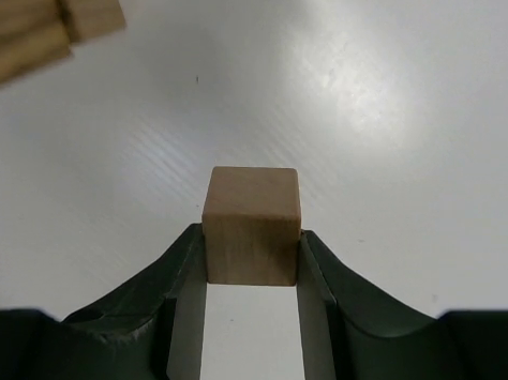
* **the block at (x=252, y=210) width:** 3.0cm
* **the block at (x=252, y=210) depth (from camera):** 12.8cm
